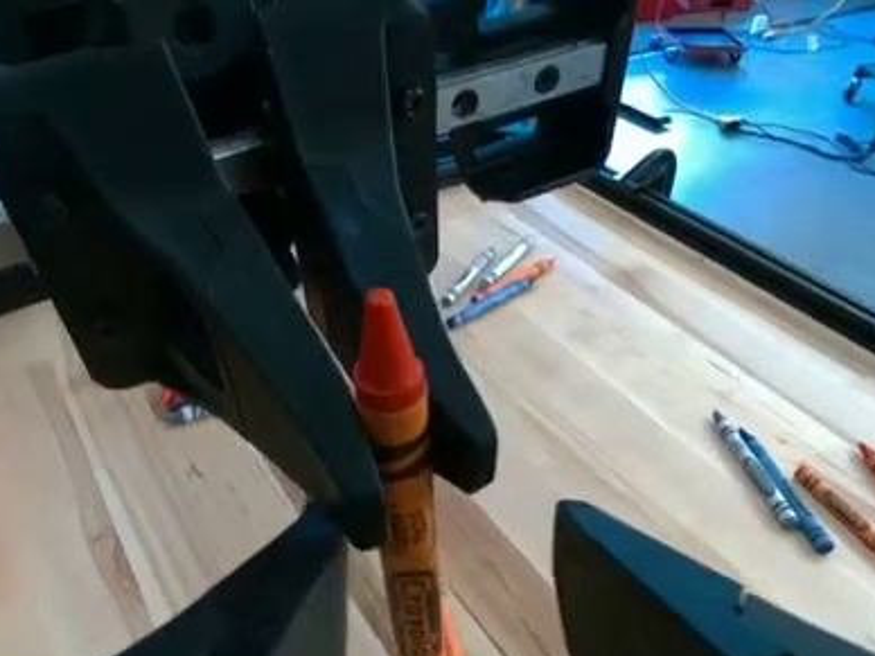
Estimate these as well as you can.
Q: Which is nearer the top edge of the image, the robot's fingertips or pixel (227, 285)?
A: pixel (227, 285)
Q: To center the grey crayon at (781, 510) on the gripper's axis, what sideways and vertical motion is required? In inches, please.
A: right 7.8, then down 5.3
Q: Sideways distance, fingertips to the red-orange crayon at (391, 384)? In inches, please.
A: left 0.4
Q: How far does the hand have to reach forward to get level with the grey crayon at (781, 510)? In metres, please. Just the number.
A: 0.251
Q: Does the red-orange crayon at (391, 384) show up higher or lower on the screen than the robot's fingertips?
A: higher
